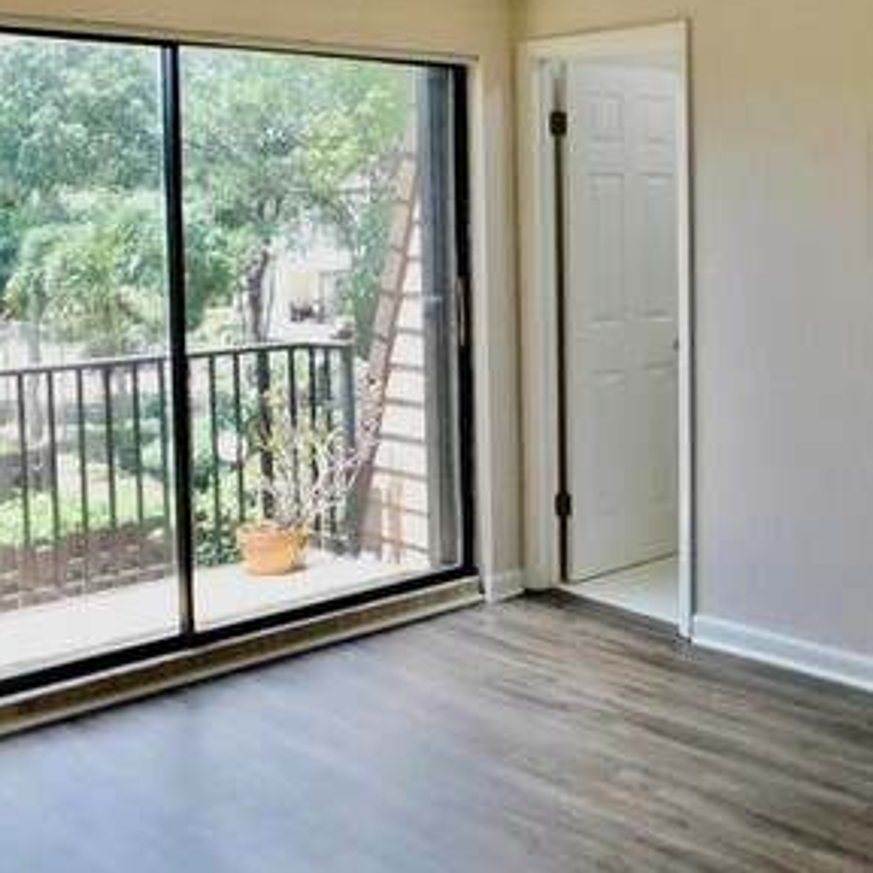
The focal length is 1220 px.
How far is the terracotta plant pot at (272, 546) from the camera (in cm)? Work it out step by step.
Endpoints: (238, 547), (305, 547)
Physical span ≈ 25.7 cm
Span in pixels = 305 - 238 = 67 px
Distance from the camera = focal length * physical span / span in pixels = 1220 * 25.7 / 67 = 468.0 cm
